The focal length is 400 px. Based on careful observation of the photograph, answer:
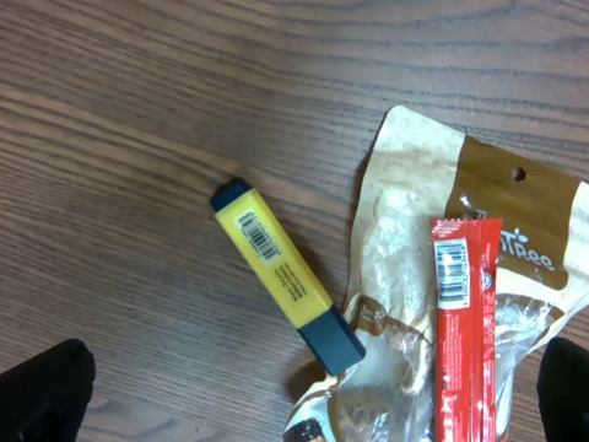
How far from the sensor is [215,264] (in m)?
0.226

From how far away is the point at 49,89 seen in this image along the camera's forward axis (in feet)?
0.682

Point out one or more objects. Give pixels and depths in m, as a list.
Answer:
- brown pouch [525, 233]: 0.198 m
- yellow highlighter [285, 276]: 0.207 m
- red bar [466, 325]: 0.187 m

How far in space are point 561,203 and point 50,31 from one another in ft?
0.915

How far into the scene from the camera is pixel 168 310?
232 millimetres

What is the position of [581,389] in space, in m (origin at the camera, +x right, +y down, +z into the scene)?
(0.056, 0.033, 0.075)

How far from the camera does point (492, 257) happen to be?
18.5 cm

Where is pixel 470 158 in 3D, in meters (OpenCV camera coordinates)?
(0.093, -0.033, 0.207)

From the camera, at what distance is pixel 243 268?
227mm

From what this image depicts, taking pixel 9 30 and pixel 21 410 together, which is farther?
pixel 9 30

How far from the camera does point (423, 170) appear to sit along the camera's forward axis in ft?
0.660

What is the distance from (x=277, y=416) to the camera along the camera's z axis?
0.246 m

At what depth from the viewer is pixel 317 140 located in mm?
212

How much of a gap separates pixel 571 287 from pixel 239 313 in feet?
0.577

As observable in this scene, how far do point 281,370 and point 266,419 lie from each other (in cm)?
3.5

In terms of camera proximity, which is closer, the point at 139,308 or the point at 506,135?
the point at 506,135

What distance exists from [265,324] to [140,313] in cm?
7.3

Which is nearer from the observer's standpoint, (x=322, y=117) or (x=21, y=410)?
(x=21, y=410)
